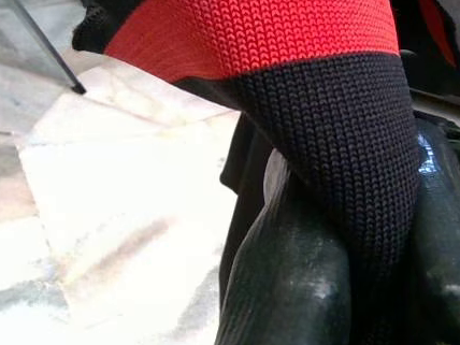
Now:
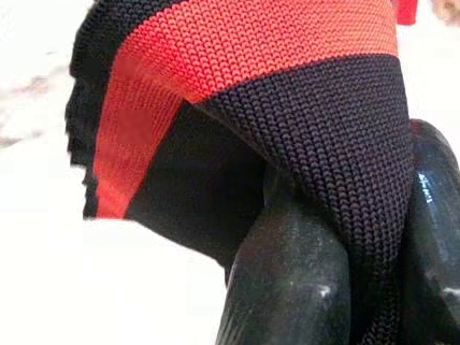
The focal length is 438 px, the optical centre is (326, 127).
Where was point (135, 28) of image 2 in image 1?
moved
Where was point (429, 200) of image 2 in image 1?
on the gripper
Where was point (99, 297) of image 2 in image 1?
out of view
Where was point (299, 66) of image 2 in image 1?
moved
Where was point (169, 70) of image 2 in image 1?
moved
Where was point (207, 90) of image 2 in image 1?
moved
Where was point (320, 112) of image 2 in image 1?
moved
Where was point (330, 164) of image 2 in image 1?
moved
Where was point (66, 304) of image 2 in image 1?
out of view
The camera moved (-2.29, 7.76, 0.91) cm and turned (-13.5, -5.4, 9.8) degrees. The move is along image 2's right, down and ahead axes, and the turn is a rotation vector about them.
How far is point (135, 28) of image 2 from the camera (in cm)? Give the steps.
Match in image 1: it moved, so can't triangulate
Depth by eye ≈ 6.5 cm
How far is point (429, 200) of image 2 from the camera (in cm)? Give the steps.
Match in image 1: it moves with the camera, so can't triangulate
Depth by eye ≈ 6.5 cm
